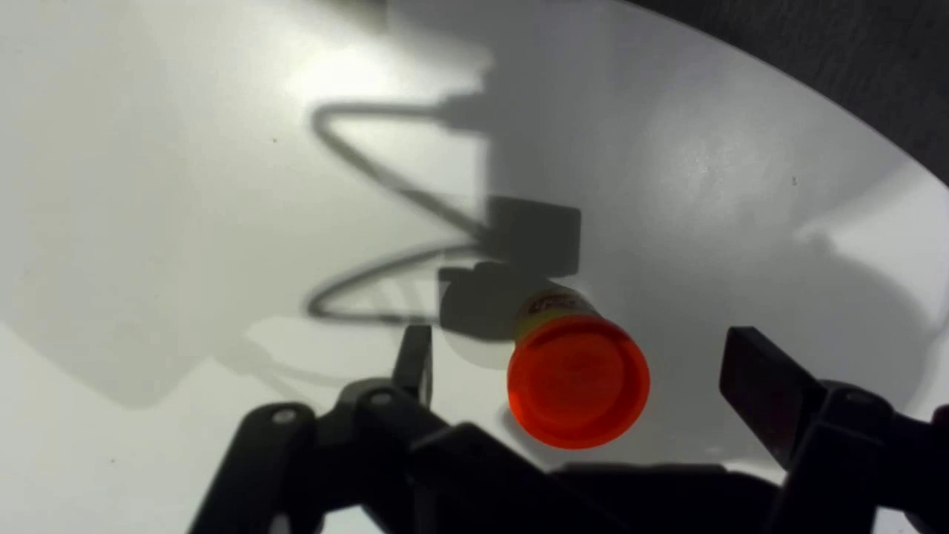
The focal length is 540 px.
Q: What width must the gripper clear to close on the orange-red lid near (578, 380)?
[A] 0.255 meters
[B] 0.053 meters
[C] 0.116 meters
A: B
